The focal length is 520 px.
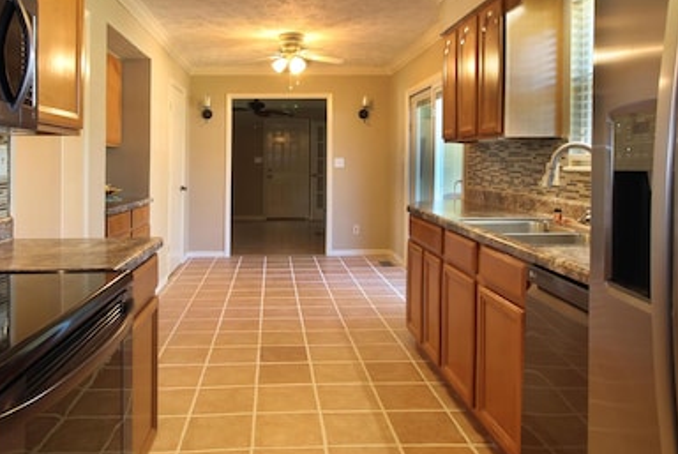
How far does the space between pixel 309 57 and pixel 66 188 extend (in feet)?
8.57

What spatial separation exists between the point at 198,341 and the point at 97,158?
1.32 meters

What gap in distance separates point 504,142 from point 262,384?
213 cm

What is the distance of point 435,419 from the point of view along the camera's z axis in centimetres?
245

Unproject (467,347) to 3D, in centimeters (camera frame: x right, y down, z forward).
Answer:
(55, 52, 236)

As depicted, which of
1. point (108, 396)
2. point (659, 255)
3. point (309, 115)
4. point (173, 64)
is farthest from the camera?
point (309, 115)

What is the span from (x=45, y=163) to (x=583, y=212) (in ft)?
8.75

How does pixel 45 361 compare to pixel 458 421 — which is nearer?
pixel 45 361

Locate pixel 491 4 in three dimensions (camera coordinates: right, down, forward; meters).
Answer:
(0.80, -1.19, 2.77)

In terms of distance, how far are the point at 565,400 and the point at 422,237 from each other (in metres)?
1.53

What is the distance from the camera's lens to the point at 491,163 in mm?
3615

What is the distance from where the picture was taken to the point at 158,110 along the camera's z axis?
183 inches

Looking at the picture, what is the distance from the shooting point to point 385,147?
256 inches

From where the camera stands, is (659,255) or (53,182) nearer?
(659,255)

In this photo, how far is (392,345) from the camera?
11.1 feet

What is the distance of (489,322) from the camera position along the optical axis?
2.11 meters

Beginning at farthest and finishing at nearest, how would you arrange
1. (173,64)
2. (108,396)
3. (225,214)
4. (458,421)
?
(225,214), (173,64), (458,421), (108,396)

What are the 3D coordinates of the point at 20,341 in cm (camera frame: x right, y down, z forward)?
(-53, 19, 83)

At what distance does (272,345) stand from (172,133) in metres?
3.01

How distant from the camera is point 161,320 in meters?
3.70

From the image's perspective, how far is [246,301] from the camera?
4.36 metres

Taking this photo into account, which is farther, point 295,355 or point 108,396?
point 295,355

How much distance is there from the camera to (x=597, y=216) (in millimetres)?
1201
